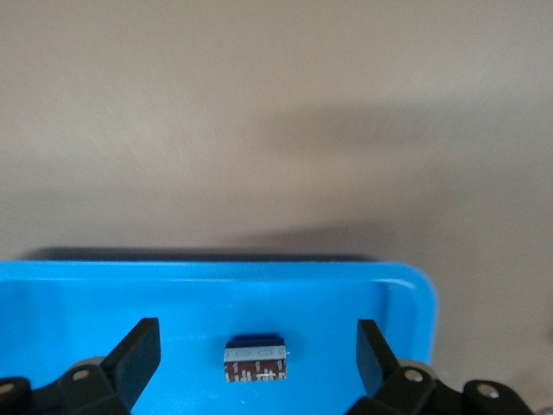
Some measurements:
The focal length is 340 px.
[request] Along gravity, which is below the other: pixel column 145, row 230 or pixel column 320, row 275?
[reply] Pixel column 145, row 230.
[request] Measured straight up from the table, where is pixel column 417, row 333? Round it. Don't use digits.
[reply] One inch.
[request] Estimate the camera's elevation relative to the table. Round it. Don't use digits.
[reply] Ten inches.
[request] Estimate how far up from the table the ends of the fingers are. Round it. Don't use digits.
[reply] Four inches.
